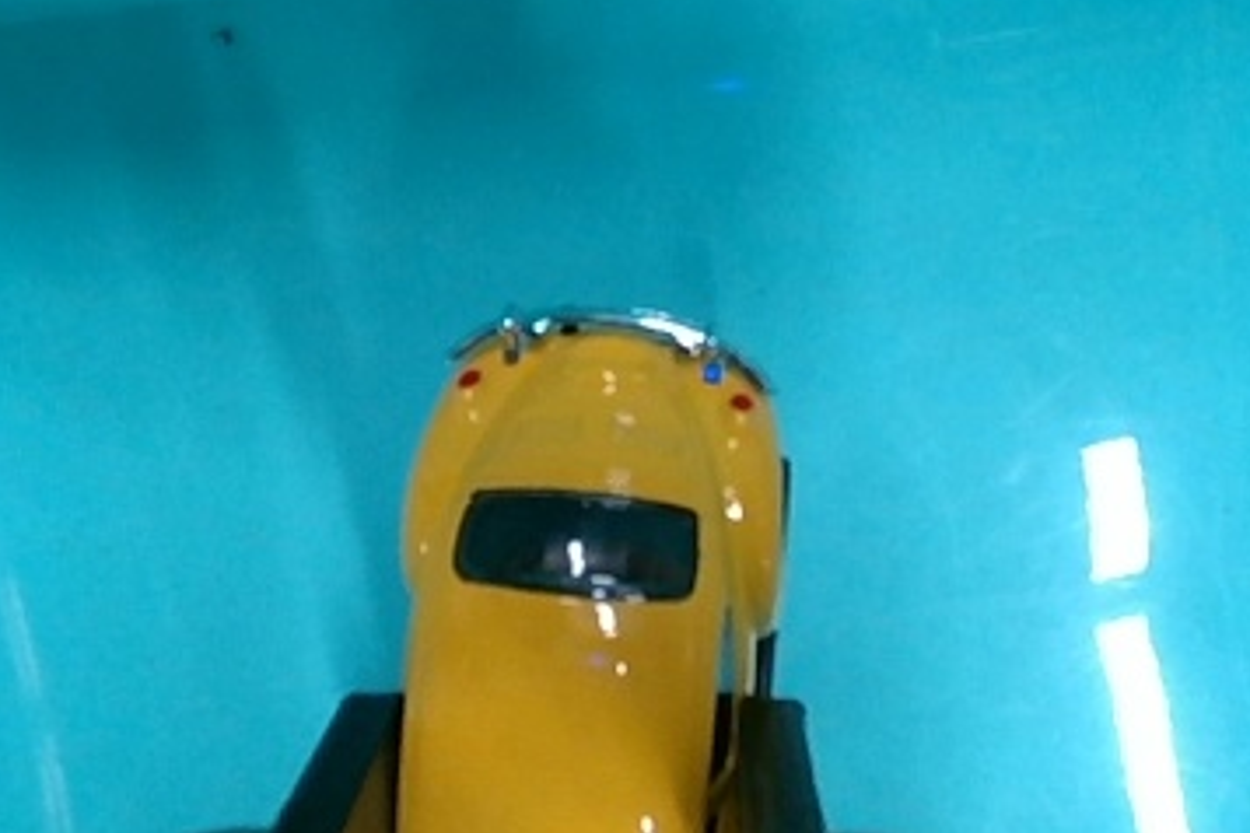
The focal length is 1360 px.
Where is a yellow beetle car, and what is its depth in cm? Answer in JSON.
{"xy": [593, 533], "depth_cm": 14.7}
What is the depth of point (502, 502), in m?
0.148
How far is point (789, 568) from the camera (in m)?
0.198
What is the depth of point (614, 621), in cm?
14.6
